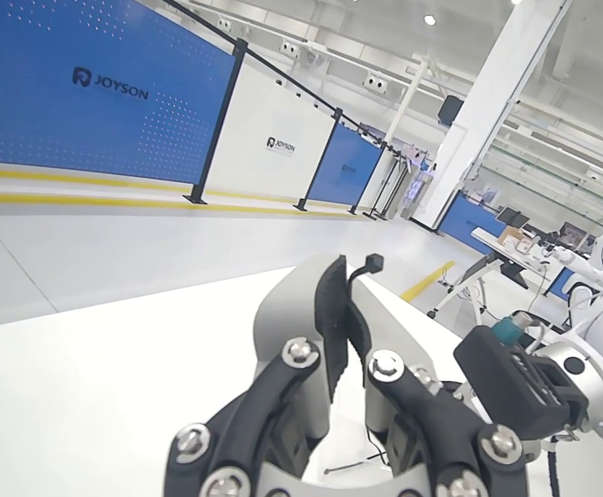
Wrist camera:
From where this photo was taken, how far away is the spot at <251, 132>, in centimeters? I'd say 261.2 centimeters.
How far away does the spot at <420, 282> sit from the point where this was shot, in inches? I'd estimate 121.6 inches.
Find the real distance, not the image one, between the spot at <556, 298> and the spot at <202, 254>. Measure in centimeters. About 401.1 centimeters apart.
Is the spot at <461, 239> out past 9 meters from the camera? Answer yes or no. No
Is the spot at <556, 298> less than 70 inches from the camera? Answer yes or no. No
